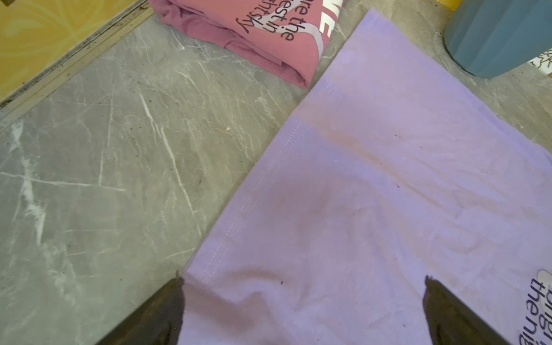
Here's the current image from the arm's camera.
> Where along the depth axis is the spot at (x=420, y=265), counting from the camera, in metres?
0.234 metres
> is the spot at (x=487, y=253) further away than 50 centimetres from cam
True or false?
false
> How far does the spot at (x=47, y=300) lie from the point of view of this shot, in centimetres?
19.8 centimetres
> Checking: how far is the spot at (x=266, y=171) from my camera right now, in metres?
0.244 metres
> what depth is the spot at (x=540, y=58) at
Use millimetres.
369 millimetres
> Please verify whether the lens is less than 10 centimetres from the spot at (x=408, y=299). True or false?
false
